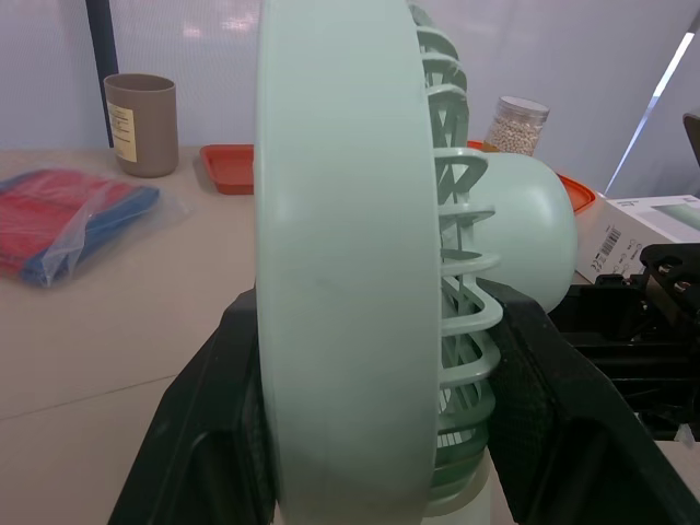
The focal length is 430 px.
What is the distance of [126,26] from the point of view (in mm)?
557

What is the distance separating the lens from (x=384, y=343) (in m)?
0.057

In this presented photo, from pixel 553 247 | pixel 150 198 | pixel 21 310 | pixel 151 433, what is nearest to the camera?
pixel 151 433

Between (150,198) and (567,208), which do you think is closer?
(567,208)

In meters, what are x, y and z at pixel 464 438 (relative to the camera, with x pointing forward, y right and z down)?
(0.072, 0.019, 0.029)

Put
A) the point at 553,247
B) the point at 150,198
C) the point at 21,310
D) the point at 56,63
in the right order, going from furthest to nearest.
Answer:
the point at 56,63
the point at 150,198
the point at 21,310
the point at 553,247

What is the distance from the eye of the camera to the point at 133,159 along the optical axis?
0.455 meters

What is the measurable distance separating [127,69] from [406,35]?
0.643 m

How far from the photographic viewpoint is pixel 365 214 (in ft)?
0.189

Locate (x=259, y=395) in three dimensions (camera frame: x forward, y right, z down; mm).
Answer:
(63, -13, 19)

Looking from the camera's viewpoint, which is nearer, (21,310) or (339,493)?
(339,493)

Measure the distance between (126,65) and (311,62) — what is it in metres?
0.640

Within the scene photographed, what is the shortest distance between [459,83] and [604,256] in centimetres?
44.2

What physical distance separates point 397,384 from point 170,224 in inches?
16.33

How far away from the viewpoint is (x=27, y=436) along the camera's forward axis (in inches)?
8.99

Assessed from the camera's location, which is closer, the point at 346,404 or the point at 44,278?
the point at 346,404

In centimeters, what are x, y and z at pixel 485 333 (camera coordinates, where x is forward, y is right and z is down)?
(7.3, 2.3, 1.2)

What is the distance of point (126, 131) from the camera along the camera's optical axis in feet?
1.448

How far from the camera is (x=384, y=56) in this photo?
0.210 ft

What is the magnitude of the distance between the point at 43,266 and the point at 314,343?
1.069 feet

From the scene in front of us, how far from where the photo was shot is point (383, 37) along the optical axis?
0.065 m

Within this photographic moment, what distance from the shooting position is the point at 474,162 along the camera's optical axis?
0.073m
